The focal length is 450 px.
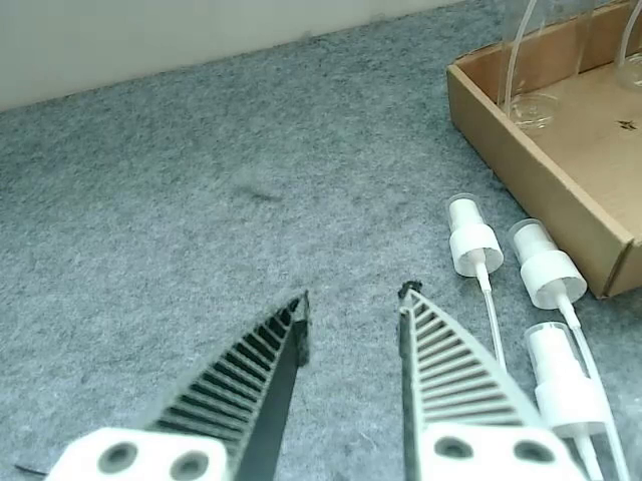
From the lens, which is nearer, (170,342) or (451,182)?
(170,342)

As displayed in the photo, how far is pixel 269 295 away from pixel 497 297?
0.117m

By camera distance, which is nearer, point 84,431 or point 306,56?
point 84,431

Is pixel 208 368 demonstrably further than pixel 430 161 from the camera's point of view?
No

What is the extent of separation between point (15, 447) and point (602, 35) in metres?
0.404

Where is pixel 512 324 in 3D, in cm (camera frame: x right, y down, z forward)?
(8.8, 3.9, 20.9)

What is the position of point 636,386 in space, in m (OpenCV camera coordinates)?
(0.128, 0.060, 0.183)

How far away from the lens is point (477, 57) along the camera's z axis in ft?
0.893

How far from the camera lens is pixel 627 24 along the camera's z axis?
0.276 meters

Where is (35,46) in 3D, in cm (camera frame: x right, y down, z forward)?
(-25.6, -17.3, 40.6)

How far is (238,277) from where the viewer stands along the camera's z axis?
0.261 metres

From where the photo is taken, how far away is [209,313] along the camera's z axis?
9.85 inches

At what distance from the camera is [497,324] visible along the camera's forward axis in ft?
0.686

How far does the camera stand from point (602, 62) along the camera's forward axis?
0.961ft

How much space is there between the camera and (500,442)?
2.94 inches

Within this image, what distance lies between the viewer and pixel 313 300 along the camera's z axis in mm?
240

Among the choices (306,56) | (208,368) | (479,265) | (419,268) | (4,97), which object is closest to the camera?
(208,368)

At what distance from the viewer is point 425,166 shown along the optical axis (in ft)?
0.922

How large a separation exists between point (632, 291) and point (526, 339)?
57 millimetres

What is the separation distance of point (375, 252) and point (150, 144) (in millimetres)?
214

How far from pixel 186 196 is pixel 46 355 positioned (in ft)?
0.415

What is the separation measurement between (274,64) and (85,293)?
24.0 cm

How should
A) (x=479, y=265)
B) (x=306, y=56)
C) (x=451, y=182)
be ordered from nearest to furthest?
(x=479, y=265)
(x=451, y=182)
(x=306, y=56)
